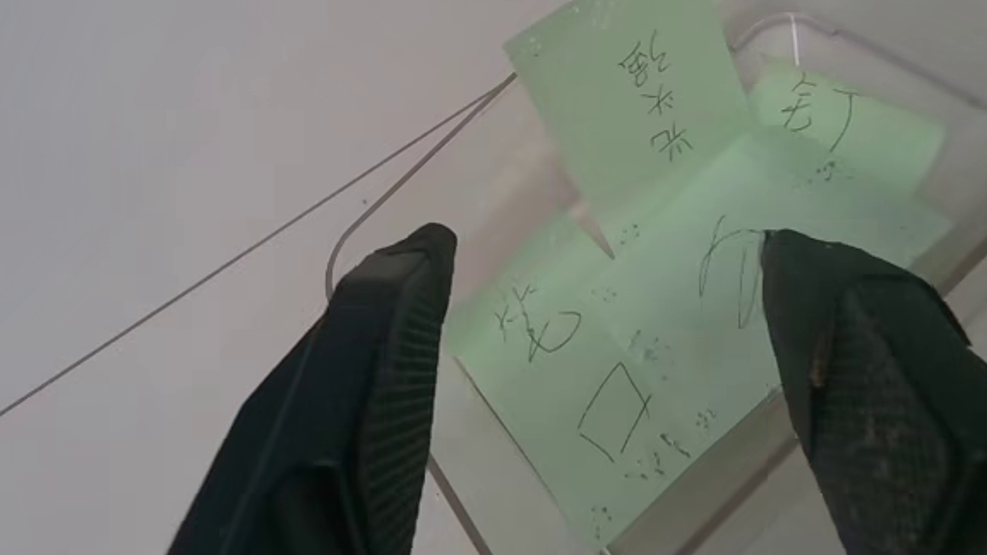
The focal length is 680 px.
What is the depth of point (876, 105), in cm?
18.6
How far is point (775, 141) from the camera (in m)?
0.191
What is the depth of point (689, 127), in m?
0.187
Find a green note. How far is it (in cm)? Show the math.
Position in the image: (888, 141)
Edge pixels: (761, 79), (933, 164)
Apparent size = sqrt((933 - 761)^2 + (164 - 79)^2) = 192 px
Actual size ≈ 5.4 cm
Distance from the camera = focal length * actual size / apparent size = 680 * 5.4 / 192 = 19.1 cm
